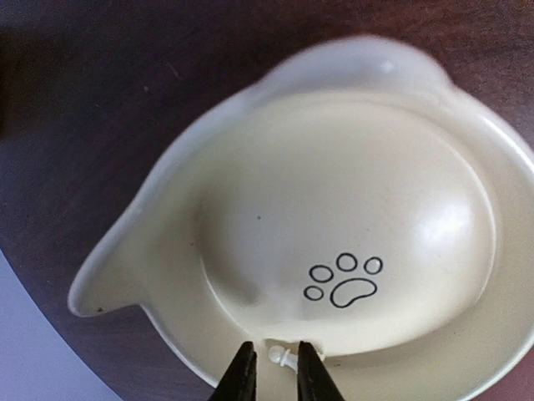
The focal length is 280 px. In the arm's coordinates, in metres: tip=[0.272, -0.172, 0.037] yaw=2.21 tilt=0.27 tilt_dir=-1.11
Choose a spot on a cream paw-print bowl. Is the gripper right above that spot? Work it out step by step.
Cream paw-print bowl: pixel (344, 209)
Where the gripper would land: (288, 322)
Error right in the picture ≈ 0.017 m
Error up in the picture ≈ 0.052 m
Picture right, in the arm's axes = (cos(yaw), sin(yaw)) = (cos(2.21), sin(2.21)) = (-0.597, 0.803)
Picture up, in the arm's axes = (-sin(yaw), cos(yaw)) = (-0.803, -0.597)
Move = error right × picture right + error up × picture up = 0.017 × (-0.597, 0.803) + 0.052 × (-0.803, -0.597) = (-0.052, -0.017) m
New position = tip + move = (0.272, -0.172) + (-0.052, -0.017) = (0.220, -0.189) m
Distance to move = √((-0.052)² + (-0.017)²) = 0.055 m
Lined up (within 0.02 m)? 0.055 ≥ 0.02, so no
